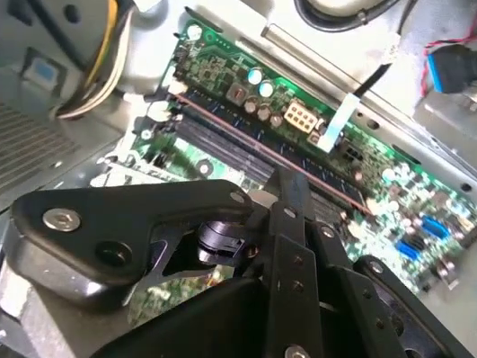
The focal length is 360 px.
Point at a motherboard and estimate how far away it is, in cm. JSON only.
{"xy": [234, 120], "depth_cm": 21.2}
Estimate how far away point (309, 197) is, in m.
0.143
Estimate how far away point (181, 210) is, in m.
0.092
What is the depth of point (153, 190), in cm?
9.3
